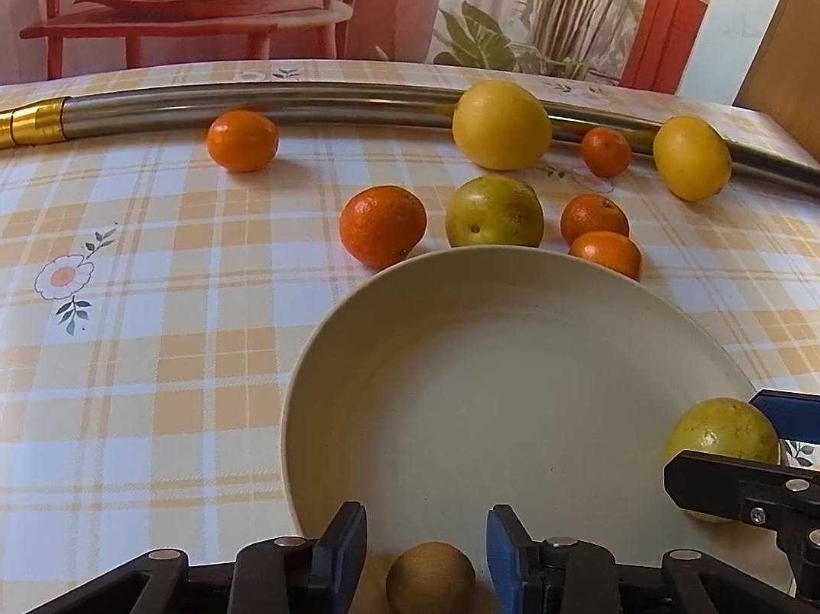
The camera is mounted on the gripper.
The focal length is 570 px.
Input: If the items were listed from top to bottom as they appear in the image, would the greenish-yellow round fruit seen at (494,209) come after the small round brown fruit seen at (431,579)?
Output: no
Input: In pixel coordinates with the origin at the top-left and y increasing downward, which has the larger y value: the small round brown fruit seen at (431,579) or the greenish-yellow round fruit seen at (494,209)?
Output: the small round brown fruit
